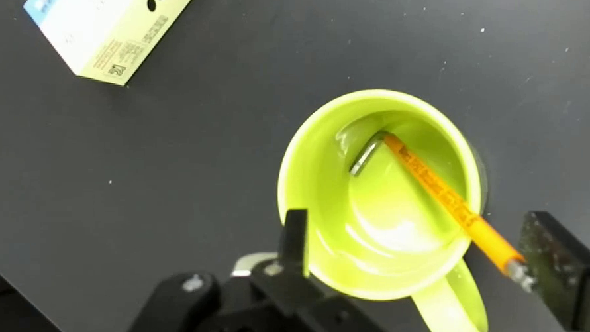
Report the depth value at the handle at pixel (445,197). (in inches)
7.5 inches

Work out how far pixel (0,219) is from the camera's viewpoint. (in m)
0.425 meters

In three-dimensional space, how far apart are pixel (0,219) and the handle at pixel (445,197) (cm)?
38.7 centimeters

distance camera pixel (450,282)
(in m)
0.208 meters

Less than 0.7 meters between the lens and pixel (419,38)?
yep

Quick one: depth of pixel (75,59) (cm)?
33.5 centimeters

